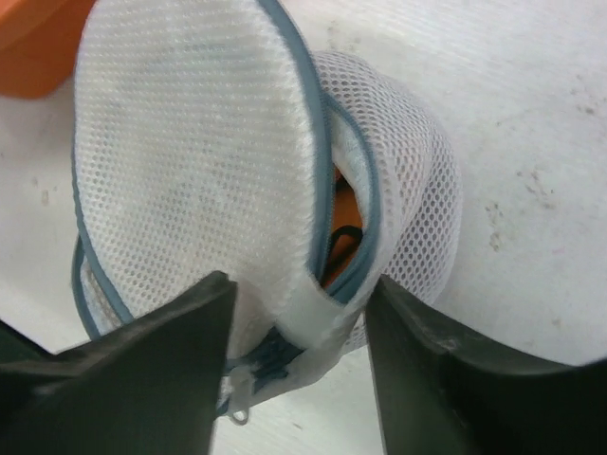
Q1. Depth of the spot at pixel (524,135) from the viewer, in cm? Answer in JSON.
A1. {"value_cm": 24}

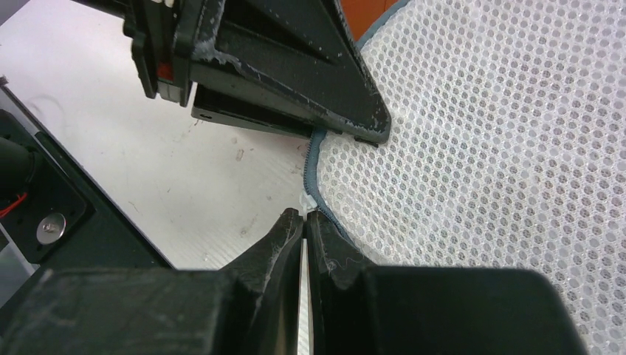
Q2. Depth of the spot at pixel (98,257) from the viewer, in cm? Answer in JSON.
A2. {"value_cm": 28}

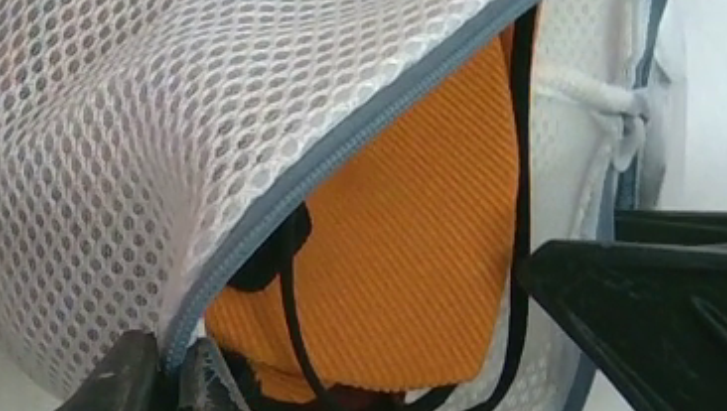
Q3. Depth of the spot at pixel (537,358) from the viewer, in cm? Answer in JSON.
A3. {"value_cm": 24}

